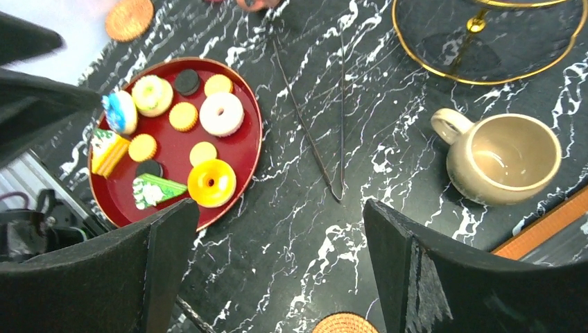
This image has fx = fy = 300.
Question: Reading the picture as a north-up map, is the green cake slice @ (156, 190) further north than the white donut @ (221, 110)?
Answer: No.

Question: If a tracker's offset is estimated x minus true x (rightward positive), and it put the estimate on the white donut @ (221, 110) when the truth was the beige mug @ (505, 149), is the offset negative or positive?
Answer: Negative.

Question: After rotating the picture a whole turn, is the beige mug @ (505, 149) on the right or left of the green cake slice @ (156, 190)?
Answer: Right.

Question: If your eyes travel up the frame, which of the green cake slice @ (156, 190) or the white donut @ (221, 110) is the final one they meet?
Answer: The white donut.

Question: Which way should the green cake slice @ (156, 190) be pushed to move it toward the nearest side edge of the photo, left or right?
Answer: Left.

